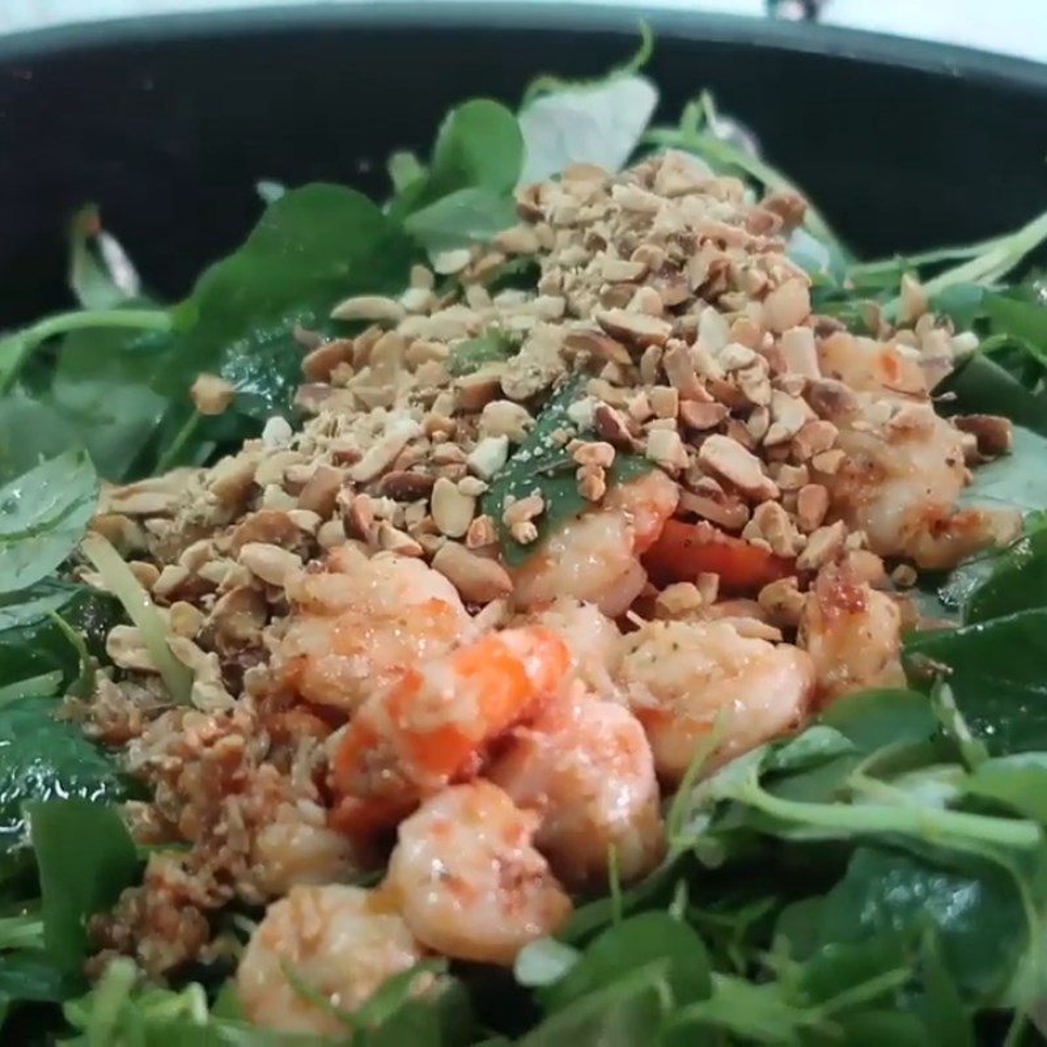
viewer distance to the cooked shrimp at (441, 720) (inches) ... 12
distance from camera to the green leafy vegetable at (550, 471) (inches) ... 14
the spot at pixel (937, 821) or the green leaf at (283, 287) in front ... spot at pixel (937, 821)
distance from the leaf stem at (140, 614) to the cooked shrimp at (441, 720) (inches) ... 3
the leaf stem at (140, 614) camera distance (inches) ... 15
